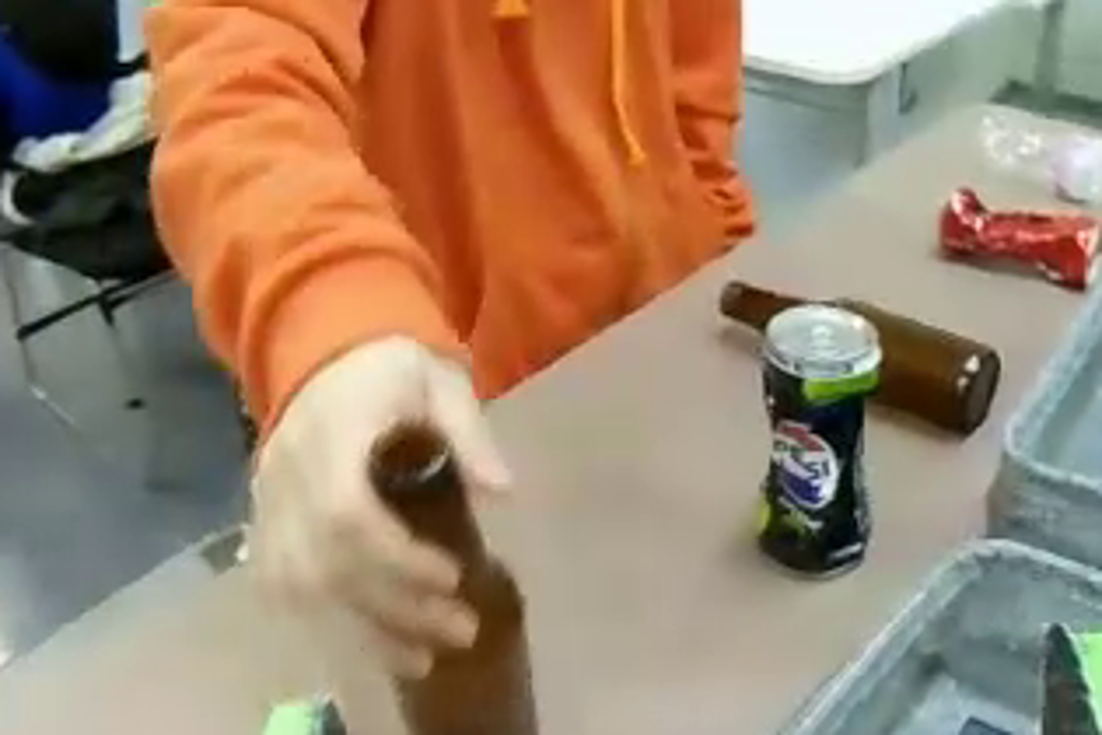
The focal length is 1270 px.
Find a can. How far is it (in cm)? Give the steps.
Location: (823, 351)
Endpoints: (817, 575), (823, 306)
Apparent size = √((823 − 817)² + (575 − 306)²) = 269 px
Physical size ≈ 13.8 cm
Depth = focal length × physical size ÷ apparent size = 1270 × 13.8 ÷ 269 = 65.2 cm
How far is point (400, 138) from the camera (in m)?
0.808
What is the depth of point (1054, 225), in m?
0.917
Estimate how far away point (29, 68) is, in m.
2.027
